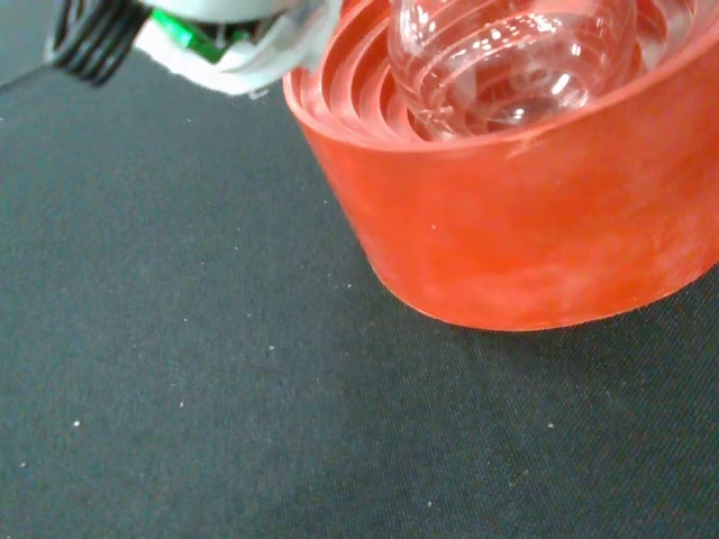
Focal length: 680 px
I'm wondering how far the surface at 265,395 is from the surface at 625,505. Report lengths in centimetres.
approximately 7.8 cm

distance from camera to the surface at 625,505 in centimetres?
approximately 11.4 cm

Determine the additional camera distance of the surface at 249,272 over the surface at 449,316. Report lengths in centimetres.
approximately 3.9 cm

How far from the camera would you say the surface at 265,395 is in centimetres?
approximately 15.6 cm

What's the depth to the surface at 227,182 in centimetres?
approximately 22.1 cm

Please determine whether the surface at 96,227 is closer to the camera than the surface at 472,474. True or false?
false

